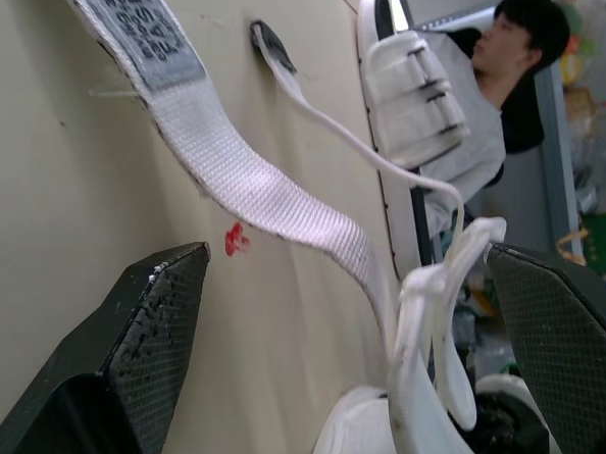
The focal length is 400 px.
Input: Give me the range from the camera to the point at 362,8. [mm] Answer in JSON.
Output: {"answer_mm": 334}
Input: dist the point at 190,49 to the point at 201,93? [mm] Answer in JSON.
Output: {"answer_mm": 10}
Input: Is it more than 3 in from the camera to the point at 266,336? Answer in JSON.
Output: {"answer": true}
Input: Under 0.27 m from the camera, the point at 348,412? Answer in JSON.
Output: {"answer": true}
